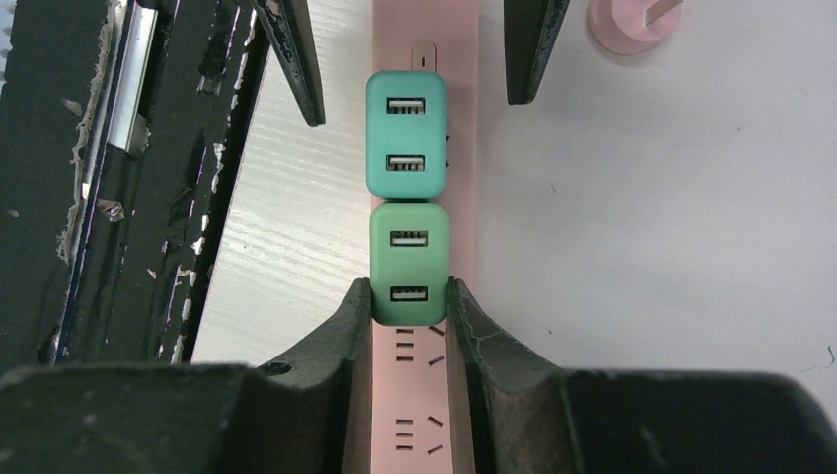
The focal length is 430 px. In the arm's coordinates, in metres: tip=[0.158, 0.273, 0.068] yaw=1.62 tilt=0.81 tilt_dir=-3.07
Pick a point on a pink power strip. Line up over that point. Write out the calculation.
Pink power strip: at (422, 29)
Going straight down, the gripper lands at: (411, 286)
Offset right in the image ≈ 0.004 m
Offset up in the image ≈ 0.101 m
Image right, in the arm's axes = (cos(yaw), sin(yaw)) = (cos(1.62), sin(1.62)) = (-0.049, 0.999)
Image up, in the arm's axes = (-sin(yaw), cos(yaw)) = (-0.999, -0.049)
Move = offset right * image right + offset up * image up = 0.004 * (-0.049, 0.999) + 0.101 * (-0.999, -0.049) = (-0.101, -0.001) m
Goal = tip + move = (0.158, 0.273) + (-0.101, -0.001) = (0.057, 0.272) m
Distance to move = sqrt((-0.101)^2 + (-0.001)^2) = 0.101 m
Already lined up (within 0.02 m)? 0.101 >= 0.02, so no
